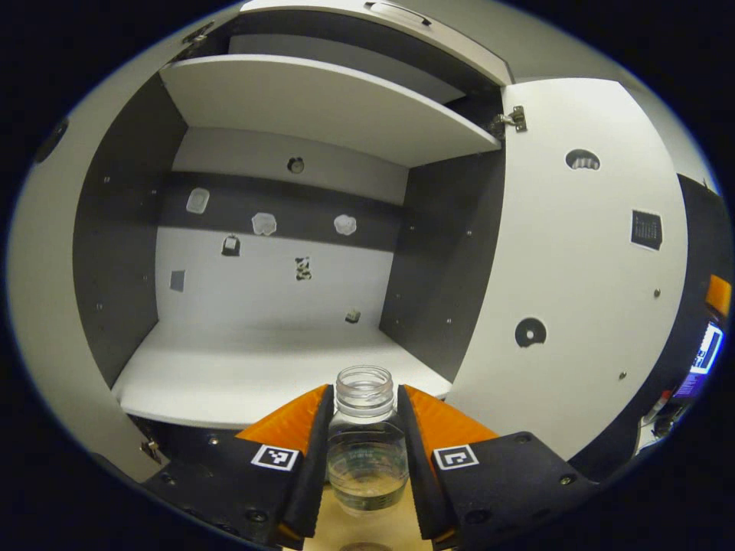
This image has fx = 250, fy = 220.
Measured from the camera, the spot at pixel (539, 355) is 7.9 in away.
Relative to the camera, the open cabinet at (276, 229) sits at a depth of 15.4 in.
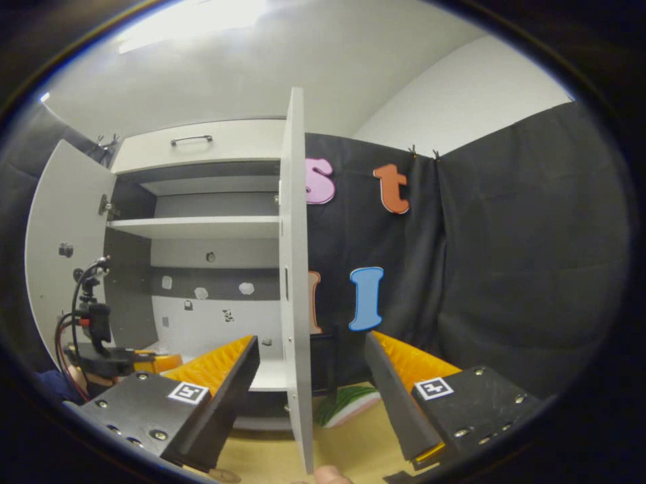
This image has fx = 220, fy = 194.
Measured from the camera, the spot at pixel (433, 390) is 2.4 in away.
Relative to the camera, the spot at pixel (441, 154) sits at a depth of 39.7 in.
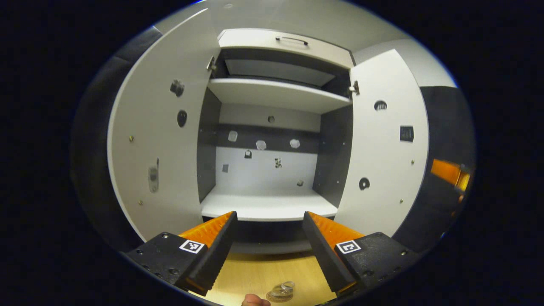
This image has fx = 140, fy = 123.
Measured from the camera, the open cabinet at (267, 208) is 15.5 in away.
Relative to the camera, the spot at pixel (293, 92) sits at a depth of 14.7 in.
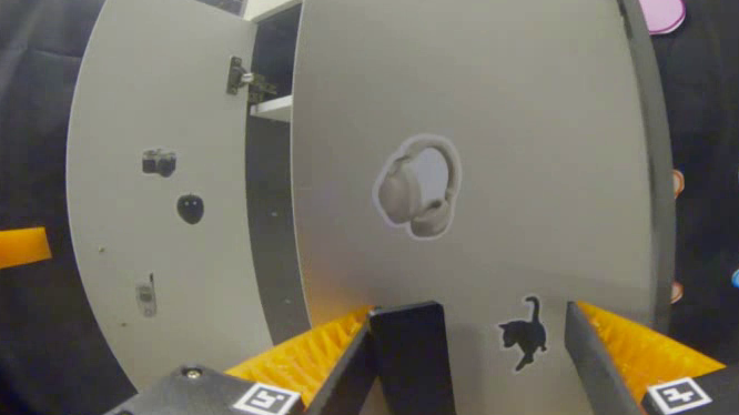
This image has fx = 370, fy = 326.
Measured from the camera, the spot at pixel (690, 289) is 17.0 in away.
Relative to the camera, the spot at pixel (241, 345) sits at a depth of 17.7 in.
